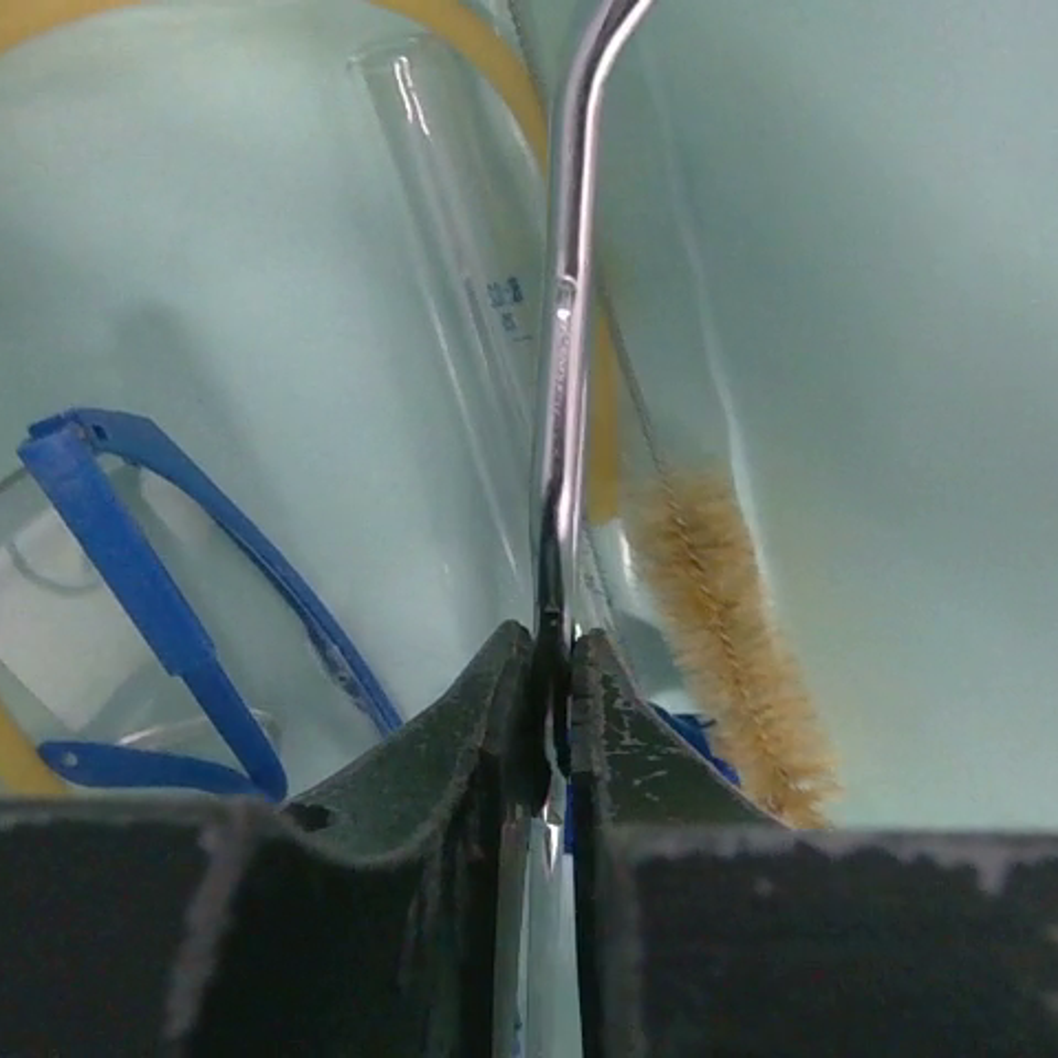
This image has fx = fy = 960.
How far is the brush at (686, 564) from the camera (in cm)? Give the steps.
Real size ≈ 2.5 cm
Opposite edges: (645, 580), (752, 540)
Size in the image = √((752 − 645)² + (580 − 540)²) = 114 px
Distance = focal length × real size ÷ size in the image = 960 × 2.5 ÷ 114 = 21.1 cm
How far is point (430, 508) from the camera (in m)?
0.212
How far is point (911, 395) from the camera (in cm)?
16.0
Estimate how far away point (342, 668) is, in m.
0.207
